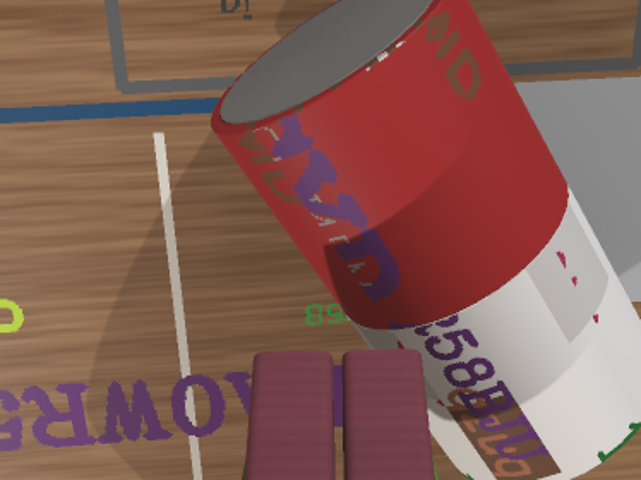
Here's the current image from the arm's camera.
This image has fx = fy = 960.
1. Which is nearer in depth, the spot at pixel (230, 395) or the spot at pixel (499, 278)?
The spot at pixel (499, 278)
2. What's the camera's distance to the battery at (446, 227) (inches)?
4.1 in
3. How far does the spot at pixel (499, 278) sit from the spot at pixel (230, 395) (inches)?
2.3 in
4. Determine the distance from the spot at pixel (412, 86) to the battery at (446, 227). [inches]
0.6 in
5. Which of these is closer to the viewer: the spot at pixel (544, 45) or the spot at pixel (535, 208)?
The spot at pixel (535, 208)
6. Which is more close to camera, the spot at pixel (614, 160) or the spot at pixel (412, 86)?
The spot at pixel (412, 86)
7. What depth would a depth sensor at the camera report for the spot at pixel (100, 155) (inches)?
5.2 in
8. Distance from the spot at pixel (544, 45) to the spot at pixel (100, 155) (inches)?
2.5 in
